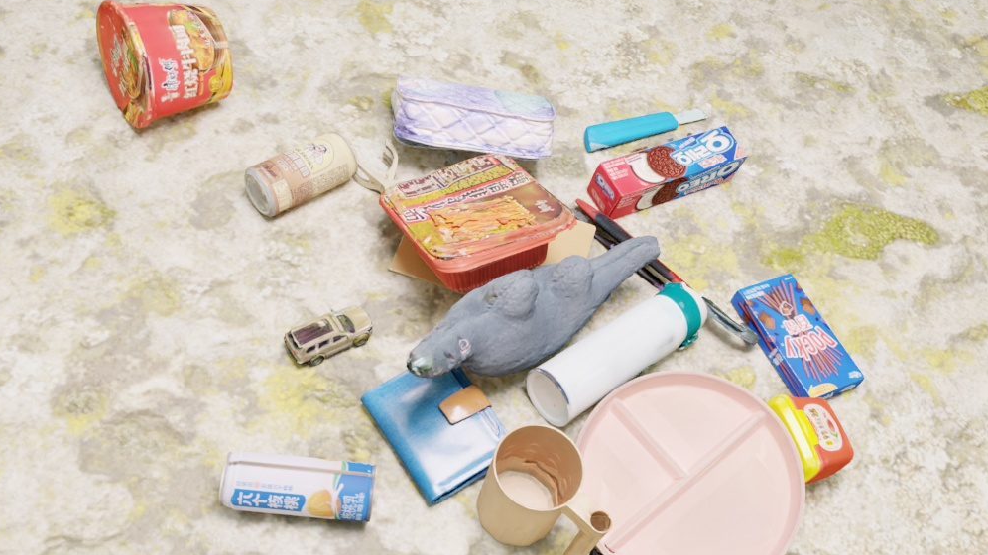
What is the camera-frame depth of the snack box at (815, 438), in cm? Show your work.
Edges: (783, 394), (823, 478)
Real size parallel to the image plane ≈ 9.9 cm
Apparent size = √((823 − 783)² + (478 − 394)²) = 93 px
Focal length ≈ 910 px
Distance = focal length × real size ÷ apparent size = 910 × 9.9 ÷ 93 = 96.9 cm
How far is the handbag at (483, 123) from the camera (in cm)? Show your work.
Edges: (391, 108), (553, 129)
Real size parallel to the image plane ≈ 19.5 cm
Apparent size = √((553 − 391)² + (129 − 108)²) = 163 px
Distance = focal length × real size ÷ apparent size = 910 × 19.5 ÷ 163 = 108.9 cm
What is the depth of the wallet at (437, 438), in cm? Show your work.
Edges: (402, 372), (475, 482)
Real size parallel to the image plane ≈ 13.1 cm
Apparent size = √((475 − 402)² + (482 − 372)²) = 132 px
Distance = focal length × real size ÷ apparent size = 910 × 13.1 ÷ 132 = 90.3 cm
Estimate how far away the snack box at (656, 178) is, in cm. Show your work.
Edges: (589, 196), (741, 148)
Real size parallel to the image plane ≈ 20.2 cm
Apparent size = √((741 − 589)² + (196 − 148)²) = 159 px
Distance = focal length × real size ÷ apparent size = 910 × 20.2 ÷ 159 = 115.6 cm
